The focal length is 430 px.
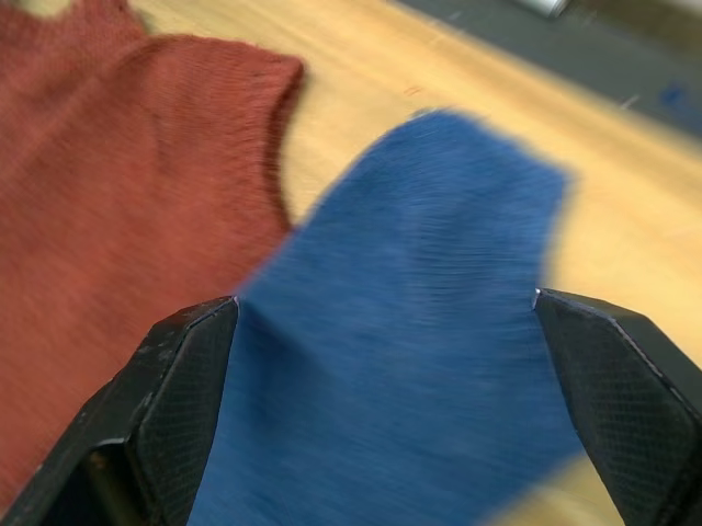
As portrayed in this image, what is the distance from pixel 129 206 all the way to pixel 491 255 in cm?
12.1

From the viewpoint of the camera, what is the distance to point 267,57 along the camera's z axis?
173mm

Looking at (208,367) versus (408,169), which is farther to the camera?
(408,169)

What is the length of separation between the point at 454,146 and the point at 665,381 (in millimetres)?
102

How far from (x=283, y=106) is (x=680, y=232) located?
145mm

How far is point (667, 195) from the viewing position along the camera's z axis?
5.59 inches

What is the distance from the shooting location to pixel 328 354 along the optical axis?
0.115 meters

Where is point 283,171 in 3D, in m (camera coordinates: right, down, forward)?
(-0.024, -0.031, 0.150)

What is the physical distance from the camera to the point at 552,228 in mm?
133

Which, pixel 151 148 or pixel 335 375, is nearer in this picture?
pixel 335 375

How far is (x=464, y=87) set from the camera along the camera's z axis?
16.2cm

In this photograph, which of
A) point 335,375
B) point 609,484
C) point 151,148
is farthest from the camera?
point 151,148

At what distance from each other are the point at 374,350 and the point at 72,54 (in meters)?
0.182

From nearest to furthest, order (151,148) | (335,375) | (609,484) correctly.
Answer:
(609,484) → (335,375) → (151,148)

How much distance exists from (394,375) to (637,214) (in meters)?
0.099

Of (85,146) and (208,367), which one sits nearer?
(208,367)

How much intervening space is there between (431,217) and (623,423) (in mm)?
75

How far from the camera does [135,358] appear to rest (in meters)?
0.069

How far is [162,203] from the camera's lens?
147 mm

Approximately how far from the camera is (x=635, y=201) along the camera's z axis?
0.141 metres

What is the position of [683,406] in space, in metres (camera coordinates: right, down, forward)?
(0.047, 0.020, 0.059)

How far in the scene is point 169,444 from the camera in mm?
66

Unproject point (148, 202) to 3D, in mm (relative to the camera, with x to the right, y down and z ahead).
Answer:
(-70, -20, 147)
